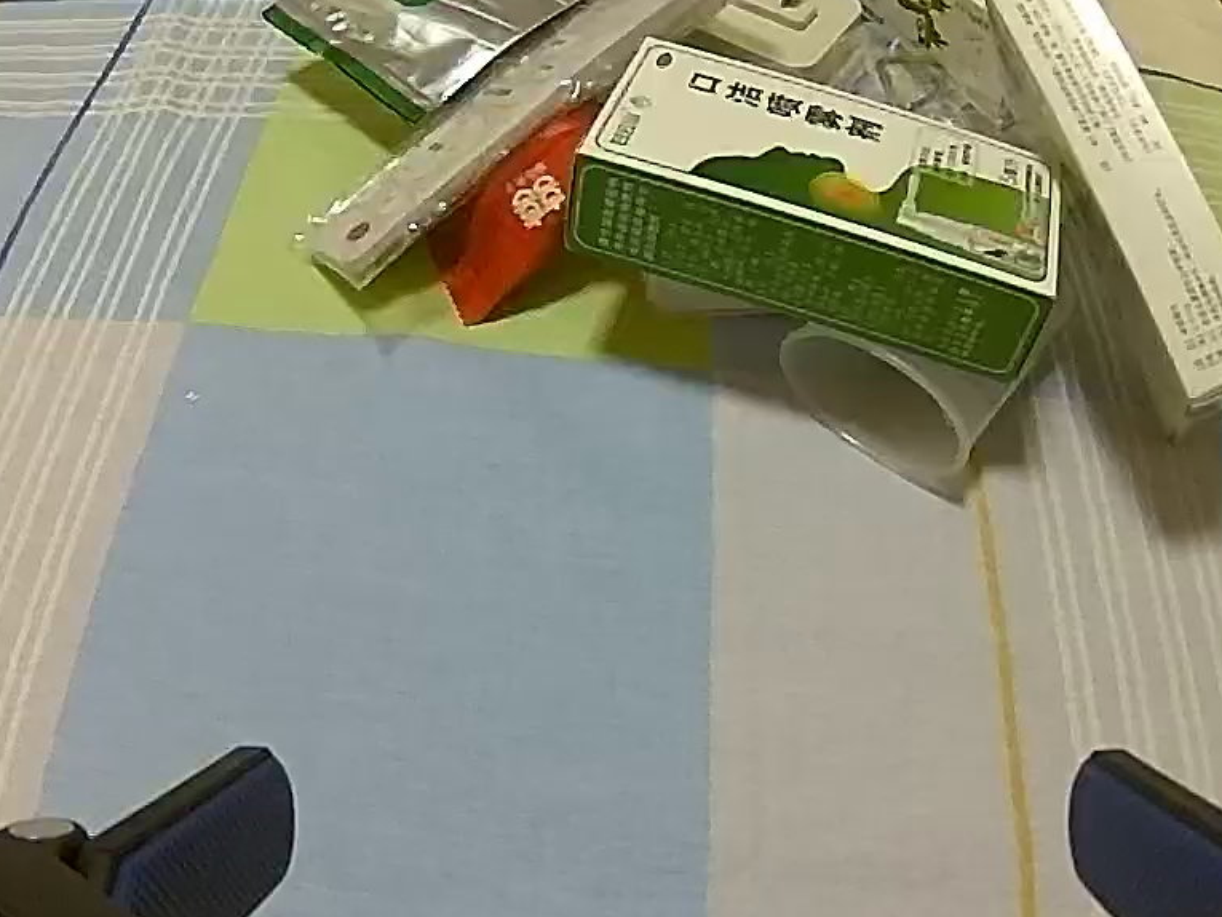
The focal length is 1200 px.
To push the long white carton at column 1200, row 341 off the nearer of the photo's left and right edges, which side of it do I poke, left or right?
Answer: left
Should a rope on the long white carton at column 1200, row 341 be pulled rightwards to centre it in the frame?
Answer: no
